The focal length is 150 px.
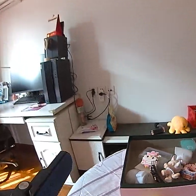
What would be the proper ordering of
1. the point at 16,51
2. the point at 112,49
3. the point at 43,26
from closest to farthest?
1. the point at 112,49
2. the point at 43,26
3. the point at 16,51

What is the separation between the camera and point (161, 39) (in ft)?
4.29

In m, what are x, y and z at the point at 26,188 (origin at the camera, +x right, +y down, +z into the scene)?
(-0.042, 0.047, 0.068)

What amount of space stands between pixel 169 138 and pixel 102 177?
0.26 metres

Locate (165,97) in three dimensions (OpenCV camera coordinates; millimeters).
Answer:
(652, -12, 1397)

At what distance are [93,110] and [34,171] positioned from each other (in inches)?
38.74

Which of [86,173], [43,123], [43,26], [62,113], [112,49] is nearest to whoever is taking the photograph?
[86,173]

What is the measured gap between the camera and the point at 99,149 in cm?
125.0

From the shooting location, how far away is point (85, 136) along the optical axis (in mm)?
1302

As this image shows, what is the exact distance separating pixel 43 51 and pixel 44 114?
85.2cm

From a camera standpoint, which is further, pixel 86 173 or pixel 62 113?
pixel 62 113

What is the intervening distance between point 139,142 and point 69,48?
1.32 metres

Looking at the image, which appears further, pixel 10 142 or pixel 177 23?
pixel 10 142

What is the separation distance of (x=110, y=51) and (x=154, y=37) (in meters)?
0.44

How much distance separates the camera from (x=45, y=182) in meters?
0.07

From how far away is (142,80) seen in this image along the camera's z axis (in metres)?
1.43

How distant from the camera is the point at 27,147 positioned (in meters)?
2.06

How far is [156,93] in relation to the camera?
141.5 centimetres

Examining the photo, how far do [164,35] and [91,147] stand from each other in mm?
1223

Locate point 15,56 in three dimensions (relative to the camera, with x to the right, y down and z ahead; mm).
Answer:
(-1093, -538, 1758)

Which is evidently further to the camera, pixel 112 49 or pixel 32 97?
pixel 32 97

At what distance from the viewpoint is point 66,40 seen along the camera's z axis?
1420 millimetres

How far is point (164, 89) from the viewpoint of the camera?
1386 millimetres
